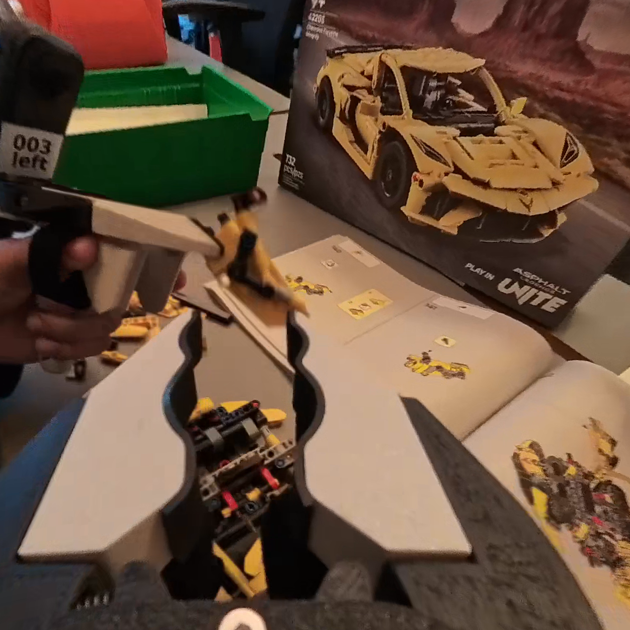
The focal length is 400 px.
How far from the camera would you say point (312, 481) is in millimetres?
72

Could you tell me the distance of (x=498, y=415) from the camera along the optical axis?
0.32 m

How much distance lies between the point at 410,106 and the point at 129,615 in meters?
0.48

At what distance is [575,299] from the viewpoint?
1.356 feet

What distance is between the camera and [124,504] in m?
0.06

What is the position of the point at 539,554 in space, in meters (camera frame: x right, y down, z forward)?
(0.034, 0.038, 0.065)

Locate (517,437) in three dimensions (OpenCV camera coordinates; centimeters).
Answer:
(13.2, 8.6, 29.1)

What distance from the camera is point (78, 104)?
1.811 feet

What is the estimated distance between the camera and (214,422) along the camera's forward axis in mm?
263

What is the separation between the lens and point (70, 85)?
24.3 cm

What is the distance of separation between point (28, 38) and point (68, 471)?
0.836 ft

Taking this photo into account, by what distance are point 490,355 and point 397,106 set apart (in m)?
0.27

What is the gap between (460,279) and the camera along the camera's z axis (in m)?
0.47

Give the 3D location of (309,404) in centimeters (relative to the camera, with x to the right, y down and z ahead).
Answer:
(-0.2, 2.3, 10.0)

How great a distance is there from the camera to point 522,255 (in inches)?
16.83

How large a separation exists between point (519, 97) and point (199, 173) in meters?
0.33
